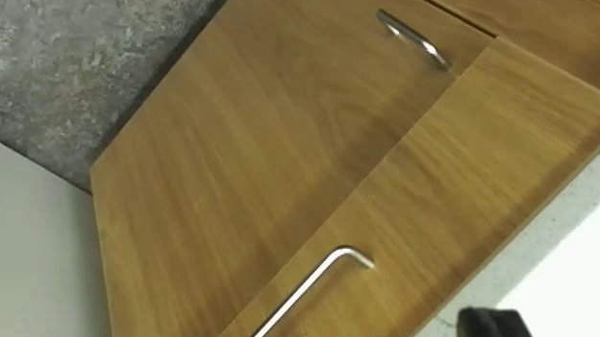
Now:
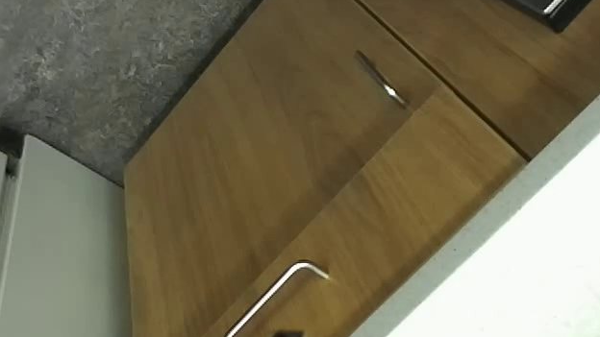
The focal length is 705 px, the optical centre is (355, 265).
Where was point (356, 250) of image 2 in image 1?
[408, 231]
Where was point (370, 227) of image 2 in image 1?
[424, 203]
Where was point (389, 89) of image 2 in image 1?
[429, 47]
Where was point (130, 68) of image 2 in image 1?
[94, 57]
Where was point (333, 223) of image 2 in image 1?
[371, 203]
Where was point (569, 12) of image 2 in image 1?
out of view
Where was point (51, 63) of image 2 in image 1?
[3, 51]
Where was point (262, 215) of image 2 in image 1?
[270, 204]
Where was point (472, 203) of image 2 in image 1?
[566, 164]
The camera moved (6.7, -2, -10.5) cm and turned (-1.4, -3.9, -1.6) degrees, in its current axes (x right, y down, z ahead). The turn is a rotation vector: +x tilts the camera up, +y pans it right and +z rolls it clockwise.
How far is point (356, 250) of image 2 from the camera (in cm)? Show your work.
Match in image 1: (408, 231)
Lens distortion: small
Without the rotation = (408, 231) rotated by (1.4, 3.9, 1.6) degrees = (458, 216)
Parallax in x = 458 - 356 = 102 px
Pixels from centre = 458 - 355 = 103 px
Depth = (focal length × move right - pixels from centre × move ahead) / parallax = (705 × 6.7 - 103 × (-10.5)) / 102 = (4723.5 - (-1081.5)) / 102 = 5805 / 102 = 56.9 cm
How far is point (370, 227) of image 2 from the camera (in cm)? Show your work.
Match in image 1: (424, 203)
Lens distortion: small
Without the rotation = (424, 203) rotated by (1.4, 3.9, 1.6) degrees = (475, 188)
Parallax in x = 475 - 370 = 105 px
Pixels from centre = 475 - 355 = 120 px
Depth = (focal length × move right - pixels from centre × move ahead) / parallax = (705 × 6.7 - 120 × (-10.5)) / 105 = (4723.5 - (-1260)) / 105 = 5983.5 / 105 = 57.0 cm
